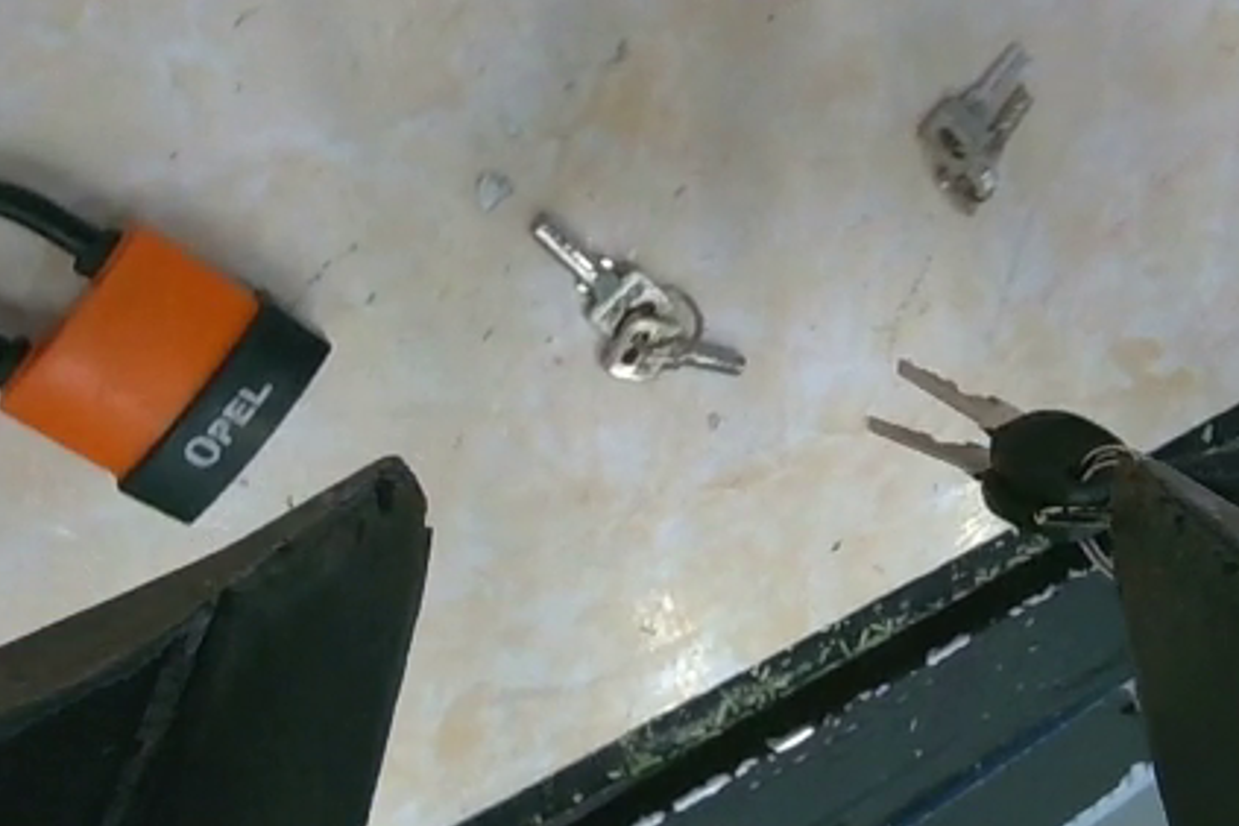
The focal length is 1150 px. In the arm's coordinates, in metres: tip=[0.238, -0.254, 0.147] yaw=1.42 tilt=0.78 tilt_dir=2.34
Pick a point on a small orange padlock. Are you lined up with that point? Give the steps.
Small orange padlock: at (168, 373)
Where the gripper would land if lowered straight down: (467, 292)
Offset right in the picture ≈ -0.064 m
Offset up in the picture ≈ -0.004 m
Picture right, in the arm's axes = (cos(yaw), sin(yaw)) = (cos(1.42), sin(1.42)) = (0.150, 0.989)
Picture up, in the arm's axes = (-sin(yaw), cos(yaw)) = (-0.989, 0.150)
Move = offset right * picture right + offset up * picture up = -0.064 * (0.150, 0.989) + (-0.004) * (-0.989, 0.150) = (-0.006, -0.064) m
Goal = tip + move = (0.238, -0.254) + (-0.006, -0.064) = (0.232, -0.318) m
Length of the move = sqrt((-0.006)^2 + (-0.064)^2) = 0.064 m
Lined up (within 0.02 m)? 0.064 >= 0.02, so no
